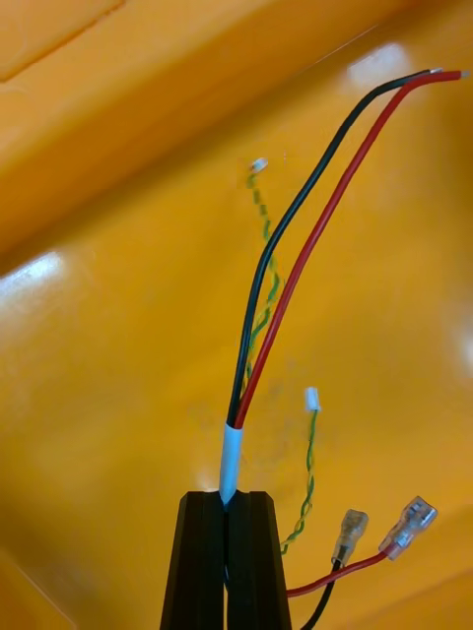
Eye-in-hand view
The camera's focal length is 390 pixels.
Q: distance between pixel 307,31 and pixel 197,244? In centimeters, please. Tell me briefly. About 8 cm apart.
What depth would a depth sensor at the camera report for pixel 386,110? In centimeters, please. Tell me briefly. The depth is 15 cm.
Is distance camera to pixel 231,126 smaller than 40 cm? yes
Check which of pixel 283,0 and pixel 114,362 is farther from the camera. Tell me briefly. It's pixel 114,362.
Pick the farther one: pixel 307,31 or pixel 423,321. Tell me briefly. It's pixel 423,321.
